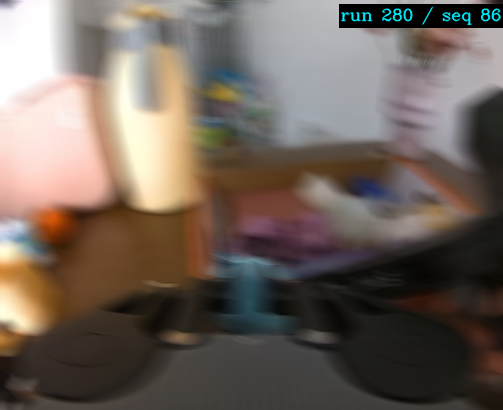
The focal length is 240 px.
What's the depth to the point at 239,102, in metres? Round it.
2.0 metres
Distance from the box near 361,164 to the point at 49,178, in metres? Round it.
0.5 metres
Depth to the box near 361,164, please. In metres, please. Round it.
0.3 metres
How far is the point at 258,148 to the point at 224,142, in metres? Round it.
0.3 metres
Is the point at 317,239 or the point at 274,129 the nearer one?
The point at 317,239
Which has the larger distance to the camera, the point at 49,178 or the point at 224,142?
The point at 224,142
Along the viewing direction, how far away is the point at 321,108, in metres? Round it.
1.2 metres
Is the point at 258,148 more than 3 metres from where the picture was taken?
Nope
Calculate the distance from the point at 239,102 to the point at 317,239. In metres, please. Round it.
2.1 metres
